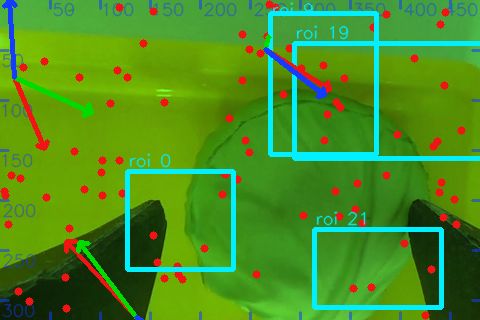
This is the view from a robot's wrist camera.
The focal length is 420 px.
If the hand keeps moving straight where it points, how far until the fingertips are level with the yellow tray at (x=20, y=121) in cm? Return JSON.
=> {"result_cm": 6.0}
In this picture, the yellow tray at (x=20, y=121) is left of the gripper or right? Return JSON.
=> {"result": "left"}
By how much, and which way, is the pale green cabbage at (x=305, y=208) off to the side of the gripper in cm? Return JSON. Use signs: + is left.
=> {"left_cm": -0.7}
